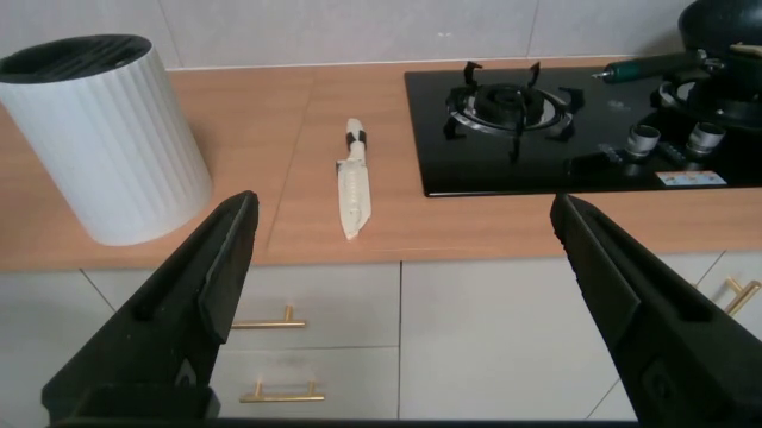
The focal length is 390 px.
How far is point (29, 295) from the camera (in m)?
0.48
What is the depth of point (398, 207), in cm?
50.1
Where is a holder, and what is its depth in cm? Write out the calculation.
Location: (107, 137)
Opposite edges: (63, 39), (149, 241)
Apparent size = √((149 - 63)² + (241 - 39)²) = 220 px
Actual size ≈ 24.2 cm
Depth = focal length × actual size / apparent size = 390 × 24.2 / 220 = 42.9 cm
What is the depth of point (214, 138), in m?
0.64
